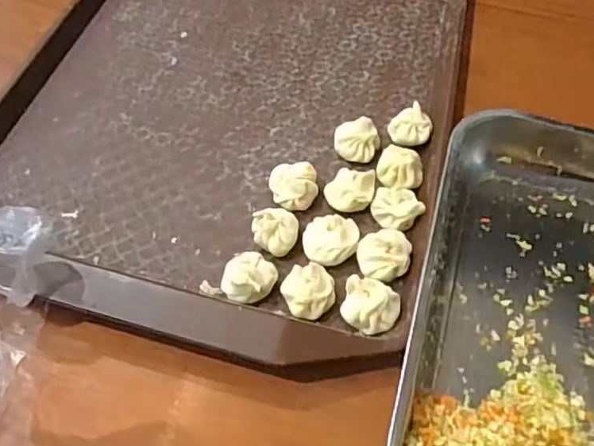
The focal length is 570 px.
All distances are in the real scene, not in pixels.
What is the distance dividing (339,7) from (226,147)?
17.8cm

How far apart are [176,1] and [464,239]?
30.7cm

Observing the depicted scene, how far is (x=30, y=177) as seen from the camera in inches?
14.38

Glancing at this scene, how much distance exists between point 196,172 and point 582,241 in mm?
246

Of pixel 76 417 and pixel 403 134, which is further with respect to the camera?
pixel 403 134

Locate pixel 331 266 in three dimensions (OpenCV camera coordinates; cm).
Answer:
(1.9, 2.5, 33.4)

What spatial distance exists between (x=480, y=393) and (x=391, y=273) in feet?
0.25

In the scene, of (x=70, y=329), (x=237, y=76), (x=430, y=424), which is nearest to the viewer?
(x=430, y=424)

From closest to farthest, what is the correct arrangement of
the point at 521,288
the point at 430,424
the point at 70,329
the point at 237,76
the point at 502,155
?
the point at 430,424 → the point at 70,329 → the point at 521,288 → the point at 502,155 → the point at 237,76

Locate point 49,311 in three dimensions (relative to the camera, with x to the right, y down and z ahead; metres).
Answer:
(-0.136, 0.048, 0.311)

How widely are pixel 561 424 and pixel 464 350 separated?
6.0cm

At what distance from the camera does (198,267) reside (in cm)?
33.8

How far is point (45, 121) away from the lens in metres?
0.39

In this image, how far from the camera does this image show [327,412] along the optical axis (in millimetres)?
300

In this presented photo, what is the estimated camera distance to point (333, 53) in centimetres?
44.2

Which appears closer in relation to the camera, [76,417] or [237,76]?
[76,417]

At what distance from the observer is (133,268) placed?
0.33 meters

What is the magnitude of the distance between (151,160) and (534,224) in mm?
251

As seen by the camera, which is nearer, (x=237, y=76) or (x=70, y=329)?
(x=70, y=329)

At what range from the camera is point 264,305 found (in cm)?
32.6

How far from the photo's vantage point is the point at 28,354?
0.973ft

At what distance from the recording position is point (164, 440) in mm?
287

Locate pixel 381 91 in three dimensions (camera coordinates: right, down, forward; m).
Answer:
(0.062, -0.098, 0.425)
